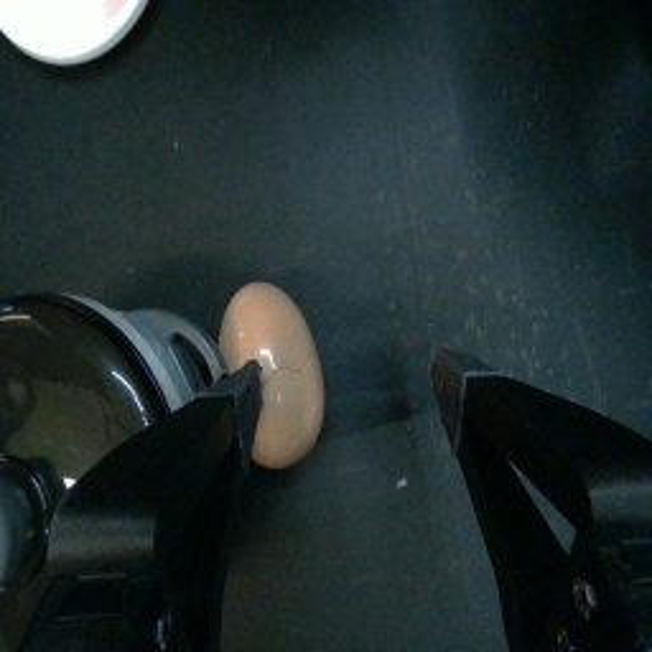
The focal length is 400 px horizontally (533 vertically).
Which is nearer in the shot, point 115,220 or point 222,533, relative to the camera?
point 222,533

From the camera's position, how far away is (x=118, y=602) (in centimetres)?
6.7

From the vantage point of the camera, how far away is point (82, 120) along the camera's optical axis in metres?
0.185

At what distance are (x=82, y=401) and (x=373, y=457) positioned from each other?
0.112 metres

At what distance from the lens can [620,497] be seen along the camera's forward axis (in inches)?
2.79

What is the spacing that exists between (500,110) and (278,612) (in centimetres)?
19.3

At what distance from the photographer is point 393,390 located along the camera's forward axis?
0.175m

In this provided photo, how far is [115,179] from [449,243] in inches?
6.05

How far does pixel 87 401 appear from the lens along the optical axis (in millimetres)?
117

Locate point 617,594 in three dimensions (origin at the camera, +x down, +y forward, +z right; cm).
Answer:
(3.4, 6.6, 4.8)

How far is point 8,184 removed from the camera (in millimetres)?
186

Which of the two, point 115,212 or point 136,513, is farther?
point 115,212

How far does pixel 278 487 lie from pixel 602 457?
131mm

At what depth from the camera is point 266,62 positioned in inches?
7.16

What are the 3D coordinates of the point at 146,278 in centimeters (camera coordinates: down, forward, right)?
(-1.5, 18.2, -8.3)

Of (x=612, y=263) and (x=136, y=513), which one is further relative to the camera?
(x=612, y=263)

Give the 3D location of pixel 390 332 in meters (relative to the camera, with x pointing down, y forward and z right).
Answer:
(0.003, 0.176, 0.028)

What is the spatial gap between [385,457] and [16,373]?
0.444 feet

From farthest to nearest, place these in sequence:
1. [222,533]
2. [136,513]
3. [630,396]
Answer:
[630,396], [222,533], [136,513]

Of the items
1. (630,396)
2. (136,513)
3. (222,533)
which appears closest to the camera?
(136,513)

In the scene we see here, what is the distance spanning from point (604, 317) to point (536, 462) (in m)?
0.116

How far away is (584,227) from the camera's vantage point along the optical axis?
172 mm

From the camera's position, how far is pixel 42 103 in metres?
0.186
